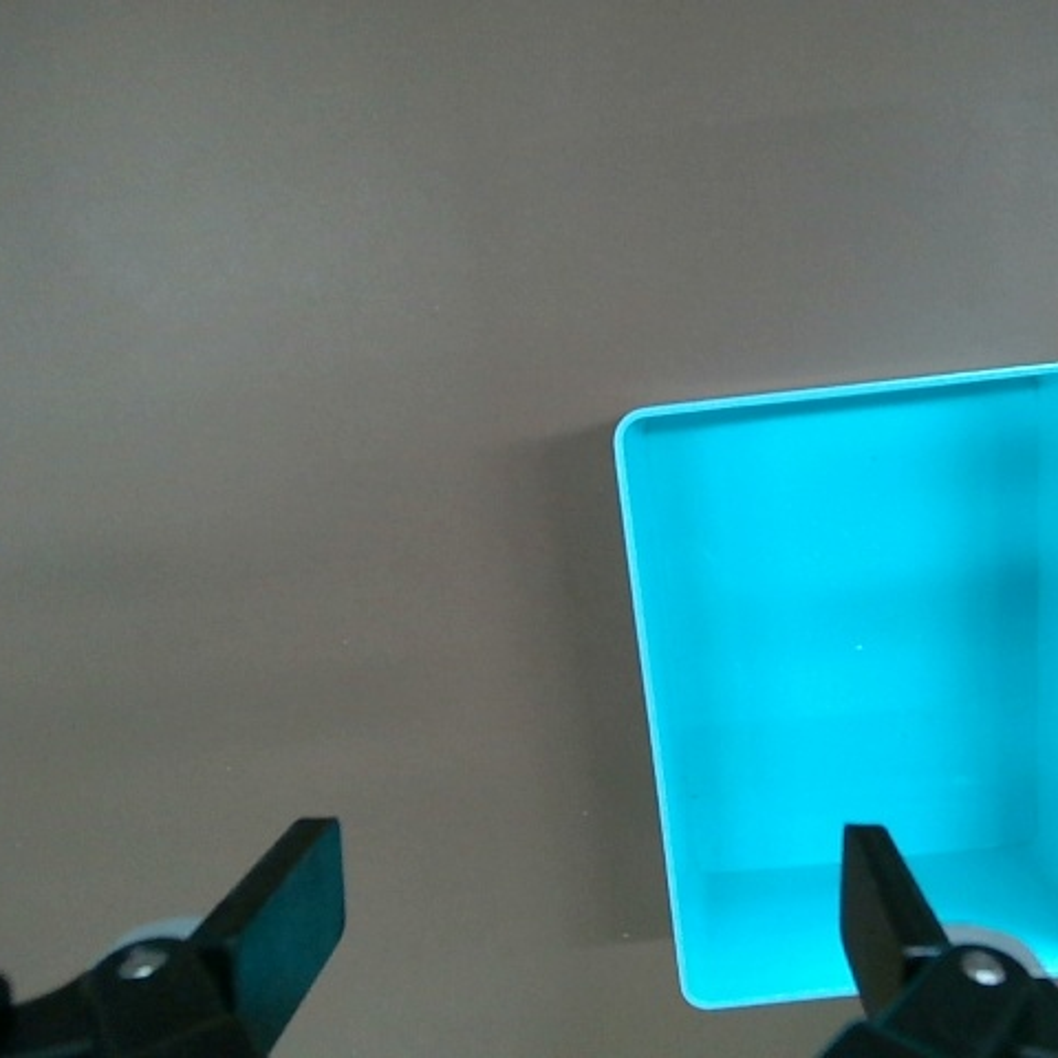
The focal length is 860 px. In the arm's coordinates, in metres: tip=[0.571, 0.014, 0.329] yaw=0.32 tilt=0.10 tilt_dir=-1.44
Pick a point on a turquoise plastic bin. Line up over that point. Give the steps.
Turquoise plastic bin: at (893, 578)
Where the gripper would land: (634, 564)
Offset right in the picture: about 0.146 m
Offset up in the picture: about -0.040 m
Picture right, in the arm's axes = (cos(yaw), sin(yaw)) = (cos(0.32), sin(0.32)) = (0.949, 0.315)
Picture up, in the arm's axes = (-sin(yaw), cos(yaw)) = (-0.315, 0.949)
Move = offset right * picture right + offset up * picture up = 0.146 * (0.949, 0.315) + (-0.040) * (-0.315, 0.949) = (0.151, 0.008) m
Goal = tip + move = (0.571, 0.014) + (0.151, 0.008) = (0.722, 0.022) m
Distance to move = sqrt(0.151^2 + 0.008^2) = 0.151 m
Already lined up (within 0.02 m)? 0.151 >= 0.02, so no
